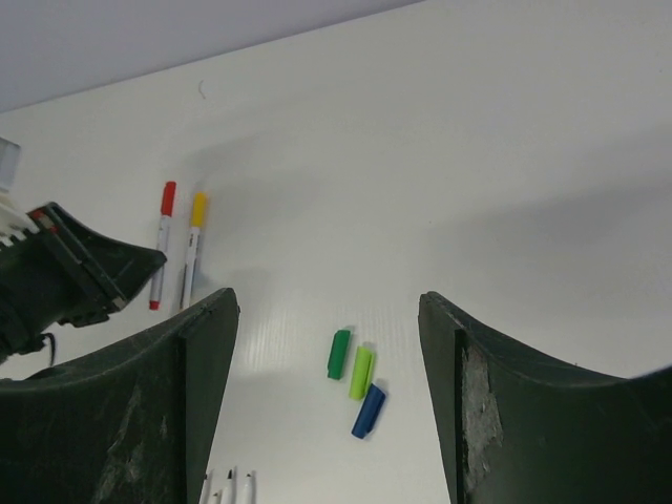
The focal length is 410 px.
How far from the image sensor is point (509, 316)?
0.33 m

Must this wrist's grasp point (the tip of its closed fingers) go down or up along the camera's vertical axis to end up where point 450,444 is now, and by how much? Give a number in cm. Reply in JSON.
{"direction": "down", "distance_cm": 3.3}

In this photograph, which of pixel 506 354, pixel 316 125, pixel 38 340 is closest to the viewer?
pixel 506 354

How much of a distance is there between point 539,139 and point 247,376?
343mm

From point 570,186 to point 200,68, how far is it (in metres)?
0.48

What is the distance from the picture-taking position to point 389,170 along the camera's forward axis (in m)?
0.41

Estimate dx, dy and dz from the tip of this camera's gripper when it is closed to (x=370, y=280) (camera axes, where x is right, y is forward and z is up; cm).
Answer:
(2.7, 22.2, -1.2)

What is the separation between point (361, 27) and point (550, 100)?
0.24 meters

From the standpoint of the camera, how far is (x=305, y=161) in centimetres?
44.6

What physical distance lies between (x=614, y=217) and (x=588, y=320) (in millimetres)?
90

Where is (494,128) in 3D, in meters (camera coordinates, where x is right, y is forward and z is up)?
(0.144, 0.395, 0.116)

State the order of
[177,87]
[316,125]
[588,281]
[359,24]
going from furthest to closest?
[177,87] → [359,24] → [316,125] → [588,281]

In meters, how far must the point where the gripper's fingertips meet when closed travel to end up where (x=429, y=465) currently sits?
0.22

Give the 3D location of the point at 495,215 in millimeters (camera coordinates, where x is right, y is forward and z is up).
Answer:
(133, 362, 29)

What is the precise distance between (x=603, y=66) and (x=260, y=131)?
0.36 metres

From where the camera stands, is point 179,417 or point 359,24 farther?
point 359,24

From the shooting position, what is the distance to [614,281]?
0.31 metres

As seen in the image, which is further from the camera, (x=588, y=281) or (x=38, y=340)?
(x=588, y=281)

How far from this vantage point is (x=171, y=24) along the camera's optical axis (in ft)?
1.72

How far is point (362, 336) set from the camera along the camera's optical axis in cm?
35.4

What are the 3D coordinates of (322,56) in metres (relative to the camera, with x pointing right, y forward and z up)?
(-0.026, 0.501, 0.235)

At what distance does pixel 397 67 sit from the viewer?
0.46 m

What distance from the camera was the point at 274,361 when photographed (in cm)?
36.8

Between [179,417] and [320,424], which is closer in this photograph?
[179,417]

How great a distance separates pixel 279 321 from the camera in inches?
15.02

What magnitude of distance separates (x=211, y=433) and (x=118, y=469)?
51mm

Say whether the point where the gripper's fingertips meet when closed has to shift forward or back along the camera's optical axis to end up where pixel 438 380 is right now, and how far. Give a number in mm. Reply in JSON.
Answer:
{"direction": "back", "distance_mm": 33}
